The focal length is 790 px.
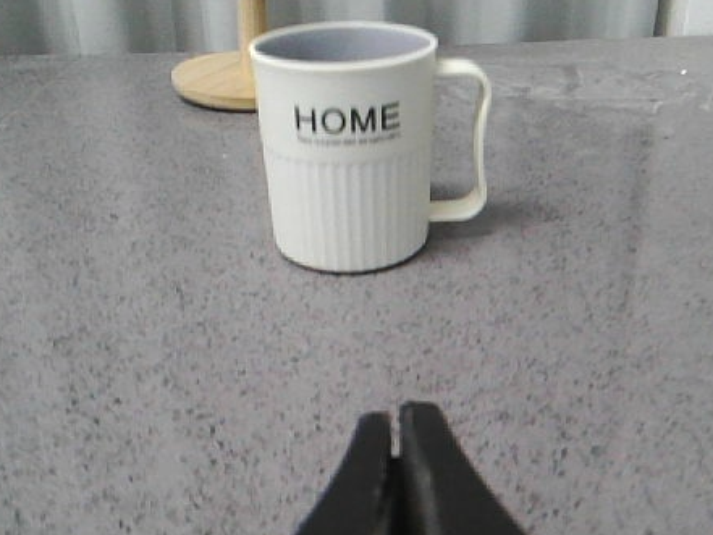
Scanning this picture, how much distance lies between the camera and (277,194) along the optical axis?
365mm

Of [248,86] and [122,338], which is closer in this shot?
[122,338]

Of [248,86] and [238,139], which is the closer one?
[238,139]

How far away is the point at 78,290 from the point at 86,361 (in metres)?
0.059

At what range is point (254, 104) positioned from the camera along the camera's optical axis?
57.8cm

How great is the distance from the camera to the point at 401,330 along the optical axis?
0.328m

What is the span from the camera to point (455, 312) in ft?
1.108

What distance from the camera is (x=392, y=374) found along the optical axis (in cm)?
30.1

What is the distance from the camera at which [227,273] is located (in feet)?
1.221

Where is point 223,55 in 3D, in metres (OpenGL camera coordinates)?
(-0.110, 0.176, -0.665)

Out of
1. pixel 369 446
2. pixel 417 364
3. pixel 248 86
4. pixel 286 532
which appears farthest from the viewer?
pixel 248 86

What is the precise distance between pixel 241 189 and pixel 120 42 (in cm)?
38.8

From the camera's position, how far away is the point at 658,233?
397mm

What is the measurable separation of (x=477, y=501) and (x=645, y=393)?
22.2cm

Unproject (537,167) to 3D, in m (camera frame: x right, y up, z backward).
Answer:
(0.110, 0.061, -0.478)

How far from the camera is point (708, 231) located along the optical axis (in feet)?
1.302

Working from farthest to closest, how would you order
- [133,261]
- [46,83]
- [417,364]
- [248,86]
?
[46,83], [248,86], [133,261], [417,364]

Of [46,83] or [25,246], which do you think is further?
[46,83]

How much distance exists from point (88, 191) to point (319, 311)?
0.627 ft

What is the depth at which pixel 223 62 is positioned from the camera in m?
0.652

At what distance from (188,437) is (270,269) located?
0.387 ft

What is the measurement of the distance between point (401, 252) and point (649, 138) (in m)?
0.238

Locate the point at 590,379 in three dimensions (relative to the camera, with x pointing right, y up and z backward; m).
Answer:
(0.087, -0.042, -0.295)
